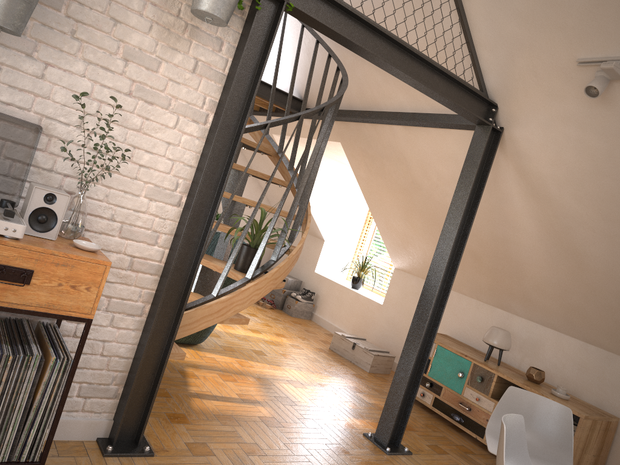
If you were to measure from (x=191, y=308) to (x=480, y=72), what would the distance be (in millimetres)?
2425

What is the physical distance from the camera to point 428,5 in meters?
3.65

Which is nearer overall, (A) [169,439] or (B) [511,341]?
(A) [169,439]

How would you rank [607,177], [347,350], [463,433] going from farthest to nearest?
1. [347,350]
2. [463,433]
3. [607,177]

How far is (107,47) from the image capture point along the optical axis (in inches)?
92.5

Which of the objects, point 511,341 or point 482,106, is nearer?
point 482,106

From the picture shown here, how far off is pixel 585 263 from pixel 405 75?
2021 millimetres

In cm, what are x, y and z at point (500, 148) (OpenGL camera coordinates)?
(139, 45, -393)

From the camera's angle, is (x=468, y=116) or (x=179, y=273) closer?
(x=179, y=273)

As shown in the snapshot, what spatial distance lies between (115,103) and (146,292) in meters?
0.92

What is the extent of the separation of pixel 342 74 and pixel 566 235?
205 cm

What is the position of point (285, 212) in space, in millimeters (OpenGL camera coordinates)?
(-182, -19, -3986)

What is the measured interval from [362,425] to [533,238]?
1961 mm

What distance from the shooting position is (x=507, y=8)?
10.5 feet

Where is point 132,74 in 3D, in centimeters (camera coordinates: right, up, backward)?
(-80, 61, -243)

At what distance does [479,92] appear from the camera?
3.66 meters

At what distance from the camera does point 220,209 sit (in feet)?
26.2

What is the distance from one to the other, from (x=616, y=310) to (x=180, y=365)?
10.7 feet

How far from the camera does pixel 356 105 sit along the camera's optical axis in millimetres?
5017

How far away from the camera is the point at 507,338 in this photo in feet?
15.2

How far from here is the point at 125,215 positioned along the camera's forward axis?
8.28 feet

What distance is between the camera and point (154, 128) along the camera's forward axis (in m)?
2.53

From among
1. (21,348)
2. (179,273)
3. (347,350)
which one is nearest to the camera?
(21,348)
